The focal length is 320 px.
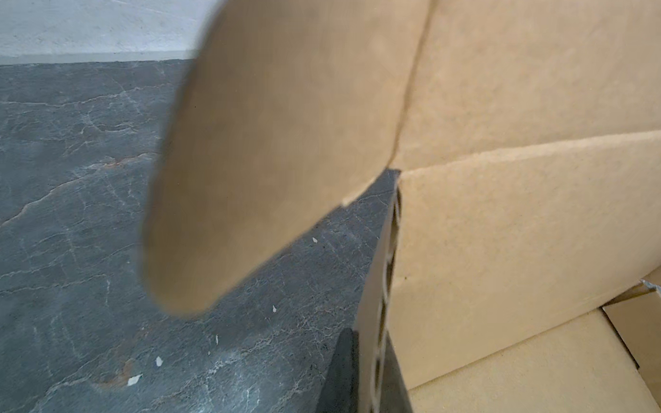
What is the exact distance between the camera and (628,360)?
27.3 cm

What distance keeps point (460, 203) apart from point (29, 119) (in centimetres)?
35.6

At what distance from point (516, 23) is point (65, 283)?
0.290 metres

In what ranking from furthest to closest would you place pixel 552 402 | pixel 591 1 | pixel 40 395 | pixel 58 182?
pixel 58 182 > pixel 552 402 > pixel 40 395 > pixel 591 1

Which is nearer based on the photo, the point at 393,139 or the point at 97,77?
the point at 393,139

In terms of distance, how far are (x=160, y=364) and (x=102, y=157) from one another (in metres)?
0.163

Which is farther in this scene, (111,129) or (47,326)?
(111,129)

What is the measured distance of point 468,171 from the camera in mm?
62

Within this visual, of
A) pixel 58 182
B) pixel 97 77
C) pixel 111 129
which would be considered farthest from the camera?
pixel 97 77

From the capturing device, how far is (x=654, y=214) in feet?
0.454

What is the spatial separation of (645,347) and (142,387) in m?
0.384

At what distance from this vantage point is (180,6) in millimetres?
329

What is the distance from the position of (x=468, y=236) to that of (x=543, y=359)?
0.243 metres

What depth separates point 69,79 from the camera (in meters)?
0.310

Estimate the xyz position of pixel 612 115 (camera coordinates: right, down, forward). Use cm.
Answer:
(6.2, -1.9, 6.3)

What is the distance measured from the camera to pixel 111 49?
1.084ft

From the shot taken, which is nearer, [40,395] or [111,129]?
[40,395]

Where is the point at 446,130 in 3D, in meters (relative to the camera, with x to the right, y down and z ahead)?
(0.020, -0.012, 0.051)

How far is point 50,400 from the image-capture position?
0.213 m

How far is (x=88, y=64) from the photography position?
12.58 inches

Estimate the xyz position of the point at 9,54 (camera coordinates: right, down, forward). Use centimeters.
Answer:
(-28.8, -13.1, 31.1)

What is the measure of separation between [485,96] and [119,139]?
320 millimetres

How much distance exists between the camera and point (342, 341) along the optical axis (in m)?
0.089
